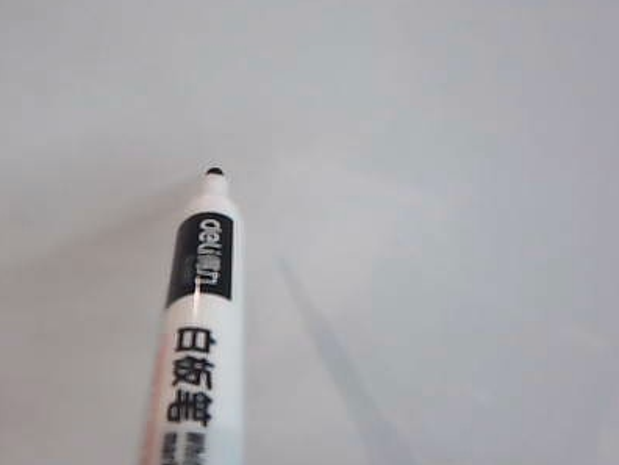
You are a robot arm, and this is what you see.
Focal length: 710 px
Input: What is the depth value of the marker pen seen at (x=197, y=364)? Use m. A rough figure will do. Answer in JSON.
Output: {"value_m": 0.12}
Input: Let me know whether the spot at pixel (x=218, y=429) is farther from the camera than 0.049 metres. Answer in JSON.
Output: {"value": true}
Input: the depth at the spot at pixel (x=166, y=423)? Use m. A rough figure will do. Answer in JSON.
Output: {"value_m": 0.11}
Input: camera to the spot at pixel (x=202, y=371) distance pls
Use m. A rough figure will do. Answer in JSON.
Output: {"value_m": 0.12}
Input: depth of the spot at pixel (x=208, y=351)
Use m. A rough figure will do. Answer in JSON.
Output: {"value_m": 0.12}
